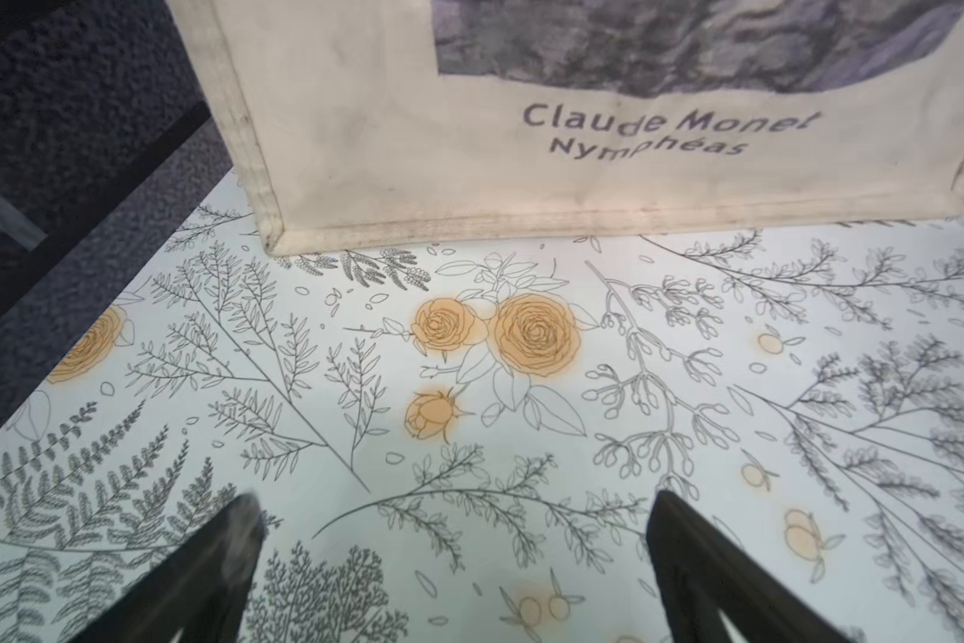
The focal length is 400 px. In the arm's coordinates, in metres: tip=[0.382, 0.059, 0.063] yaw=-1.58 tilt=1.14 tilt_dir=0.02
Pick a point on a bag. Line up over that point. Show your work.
Bag: at (448, 86)
Going straight down, the gripper lands at: (457, 543)
Offset right in the picture ≈ 0.003 m
Offset up in the picture ≈ 0.109 m
Picture right, in the arm's axes = (cos(yaw), sin(yaw)) = (cos(-1.58), sin(-1.58)) = (-0.009, -1.000)
Picture up, in the arm's axes = (-sin(yaw), cos(yaw)) = (1.000, -0.009)
Move = offset right · picture right + offset up · picture up = 0.003 · (-0.009, -1.000) + 0.109 · (1.000, -0.009) = (0.109, -0.004) m
Target = tip + move = (0.382, 0.059) + (0.109, -0.004) = (0.491, 0.055) m
Distance to move = √(0.109² + (-0.004)²) = 0.109 m
Lined up already (within 0.02 m)? 0.109 ≥ 0.02, so no
